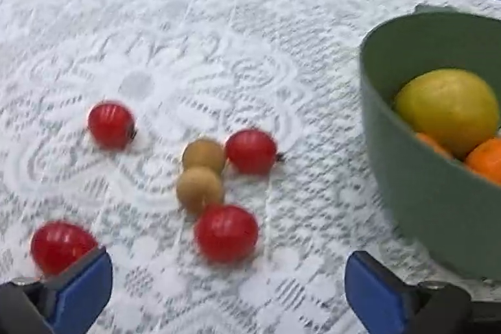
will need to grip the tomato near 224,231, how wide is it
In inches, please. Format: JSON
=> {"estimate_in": 1.2}
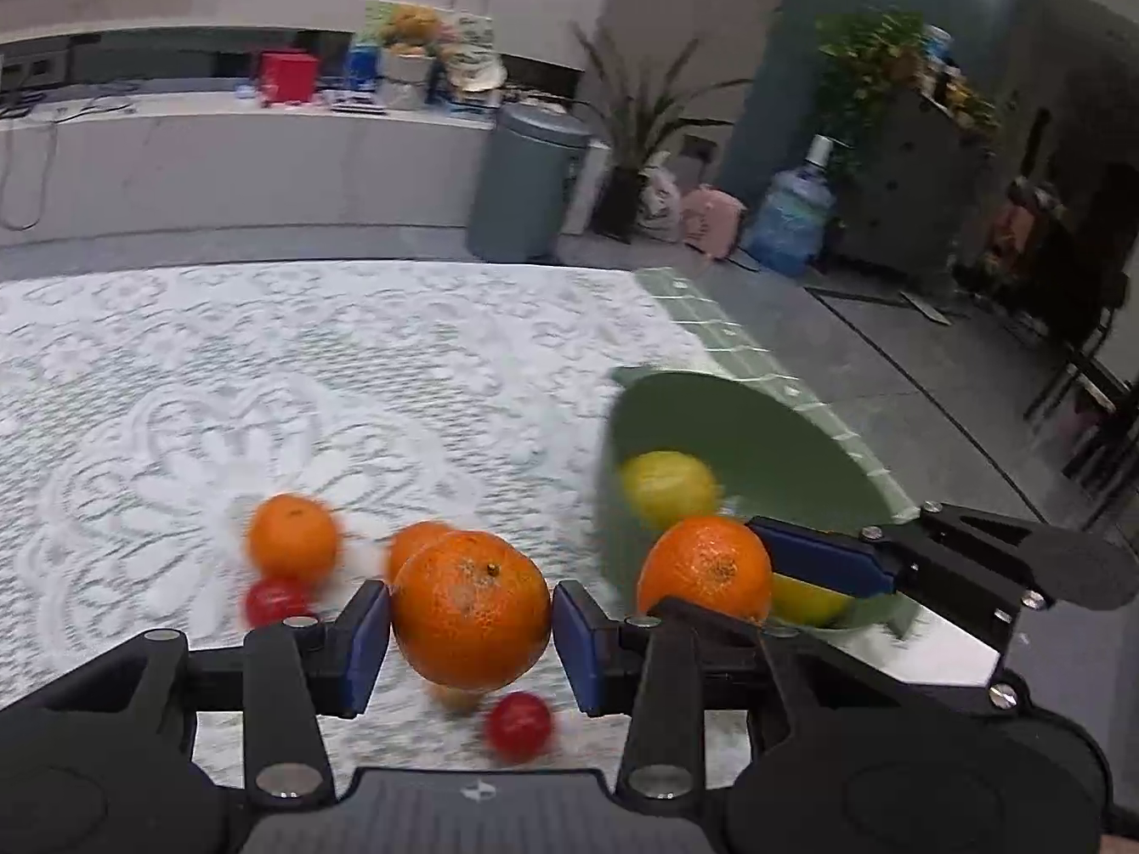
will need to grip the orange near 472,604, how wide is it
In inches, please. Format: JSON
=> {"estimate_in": 1.5}
